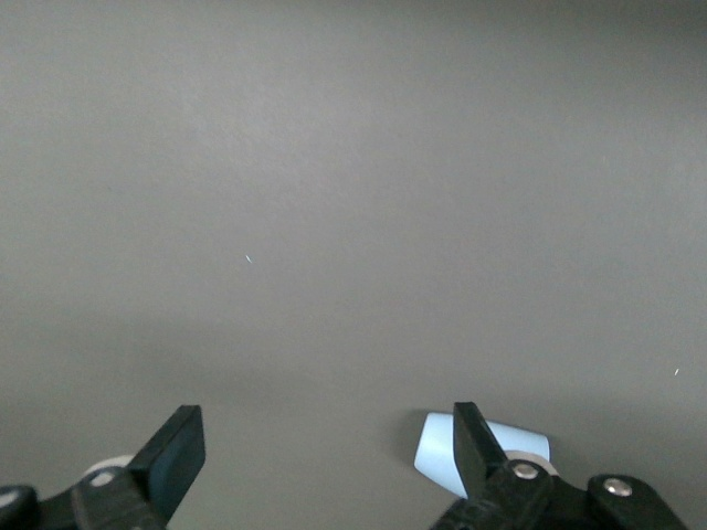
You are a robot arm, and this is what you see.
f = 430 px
The cup @ (435, 459) has a depth from the camera of 37.3 centimeters.
In the comparison between the spot at (587, 83) and the spot at (125, 322), the closer to the camera is the spot at (587, 83).
Measured from the camera, the spot at (487, 232) is 41.3 centimeters away.
